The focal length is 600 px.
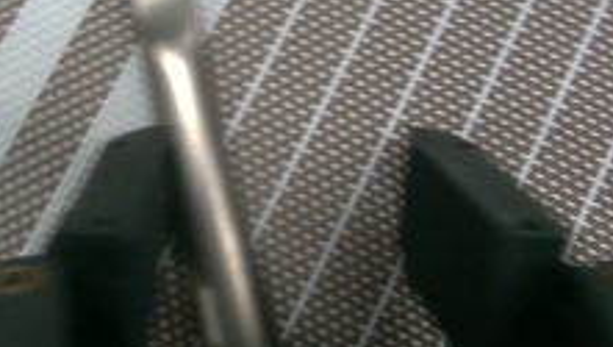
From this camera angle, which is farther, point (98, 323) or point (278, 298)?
point (278, 298)

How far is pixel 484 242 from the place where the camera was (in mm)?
76

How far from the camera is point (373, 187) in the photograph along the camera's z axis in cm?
11.3

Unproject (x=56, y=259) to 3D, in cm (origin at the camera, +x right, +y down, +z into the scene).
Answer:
(-2.9, 1.0, 6.8)

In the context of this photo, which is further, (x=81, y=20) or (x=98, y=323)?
(x=81, y=20)

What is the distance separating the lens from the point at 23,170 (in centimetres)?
10.5

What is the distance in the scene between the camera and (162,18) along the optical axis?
0.353ft

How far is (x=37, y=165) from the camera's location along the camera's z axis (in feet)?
0.35

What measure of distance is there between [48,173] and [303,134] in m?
0.05

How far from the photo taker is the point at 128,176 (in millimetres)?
78

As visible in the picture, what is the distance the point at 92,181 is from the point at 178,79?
34 millimetres

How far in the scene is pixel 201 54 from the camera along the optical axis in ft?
0.36

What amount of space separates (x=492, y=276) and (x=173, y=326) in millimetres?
46

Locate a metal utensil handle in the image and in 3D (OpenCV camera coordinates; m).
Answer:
(198,170), at (-0.016, 0.000, 0.089)

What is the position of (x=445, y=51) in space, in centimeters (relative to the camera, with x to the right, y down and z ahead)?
(2.6, -2.3, 11.7)

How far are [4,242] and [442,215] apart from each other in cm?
7.6

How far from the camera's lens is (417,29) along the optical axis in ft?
0.38

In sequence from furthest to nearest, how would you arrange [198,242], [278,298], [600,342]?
1. [278,298]
2. [198,242]
3. [600,342]
